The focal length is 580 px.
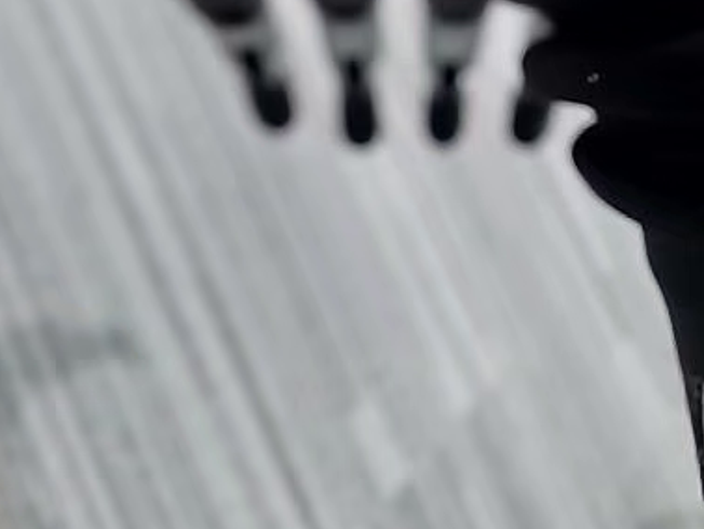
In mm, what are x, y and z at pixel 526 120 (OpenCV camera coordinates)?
(57, -48, 185)

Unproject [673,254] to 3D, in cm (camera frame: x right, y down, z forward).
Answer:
(5.2, -0.2, 8.8)

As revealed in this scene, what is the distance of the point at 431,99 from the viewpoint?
0.171 metres

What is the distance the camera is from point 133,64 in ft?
1.466

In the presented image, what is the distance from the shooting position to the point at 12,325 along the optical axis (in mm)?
351

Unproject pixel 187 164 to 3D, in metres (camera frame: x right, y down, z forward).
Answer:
(-0.119, -0.074, 0.444)

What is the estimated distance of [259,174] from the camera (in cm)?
47.5

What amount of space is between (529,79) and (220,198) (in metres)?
0.381

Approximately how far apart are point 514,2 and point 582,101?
1.7cm

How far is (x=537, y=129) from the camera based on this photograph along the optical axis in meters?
0.189

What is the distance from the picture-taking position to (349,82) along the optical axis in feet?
0.499

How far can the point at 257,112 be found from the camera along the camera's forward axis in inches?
6.01

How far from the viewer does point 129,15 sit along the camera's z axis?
45.8 centimetres

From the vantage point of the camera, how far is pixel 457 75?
15.3 cm
